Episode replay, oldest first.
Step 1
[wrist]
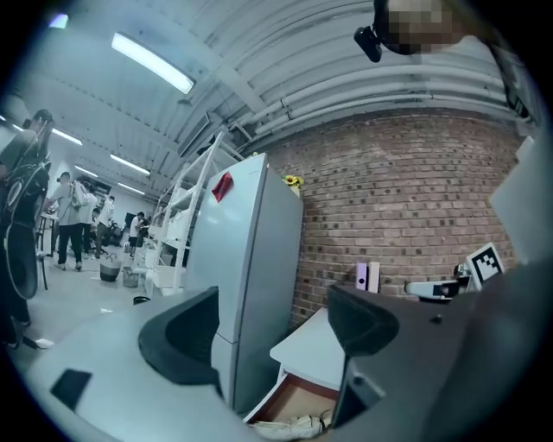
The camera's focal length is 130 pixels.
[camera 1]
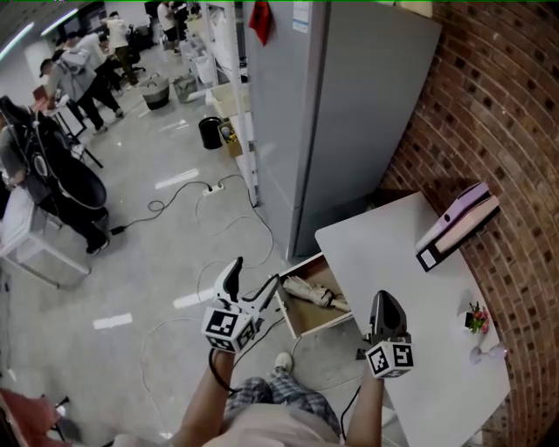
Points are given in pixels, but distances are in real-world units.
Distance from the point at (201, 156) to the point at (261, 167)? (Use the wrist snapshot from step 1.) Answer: Roughly 93.2 cm.
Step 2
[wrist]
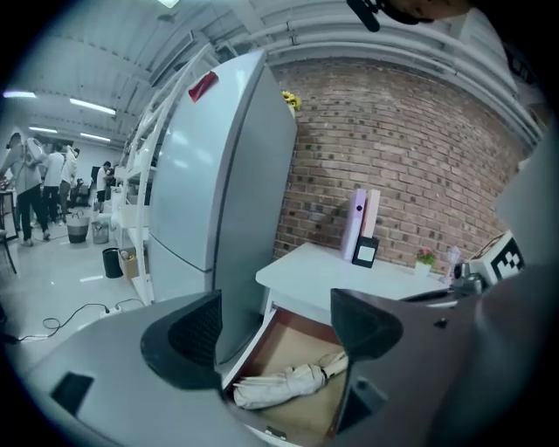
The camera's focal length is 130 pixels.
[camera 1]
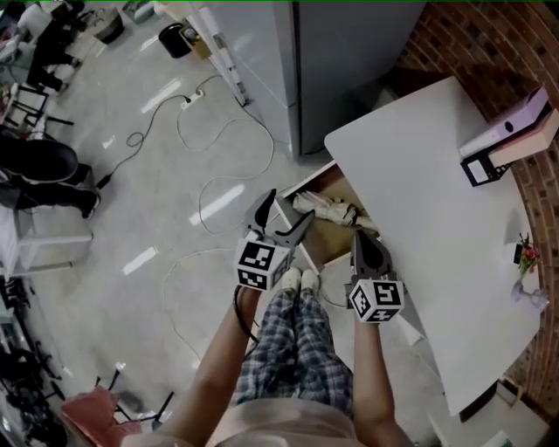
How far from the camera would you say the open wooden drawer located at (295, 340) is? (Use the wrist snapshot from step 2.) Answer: Roughly 34.2 cm.
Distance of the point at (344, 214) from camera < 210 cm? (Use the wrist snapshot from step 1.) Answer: Yes.
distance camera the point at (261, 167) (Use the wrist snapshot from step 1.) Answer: Roughly 57.9 cm.
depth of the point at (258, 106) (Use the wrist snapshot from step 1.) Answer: Roughly 136.8 cm.
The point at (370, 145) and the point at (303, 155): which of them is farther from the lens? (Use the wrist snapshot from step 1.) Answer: The point at (303, 155).
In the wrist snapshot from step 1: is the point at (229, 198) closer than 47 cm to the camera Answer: No.
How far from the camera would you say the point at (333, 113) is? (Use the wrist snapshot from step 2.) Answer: Roughly 75.0 cm.
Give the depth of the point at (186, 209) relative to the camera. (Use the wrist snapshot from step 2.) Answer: Roughly 37.5 cm.
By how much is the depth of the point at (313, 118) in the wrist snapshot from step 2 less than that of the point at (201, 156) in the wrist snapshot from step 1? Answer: 29.7 cm.
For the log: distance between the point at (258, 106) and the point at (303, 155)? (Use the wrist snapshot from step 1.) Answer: Roughly 96.3 cm.
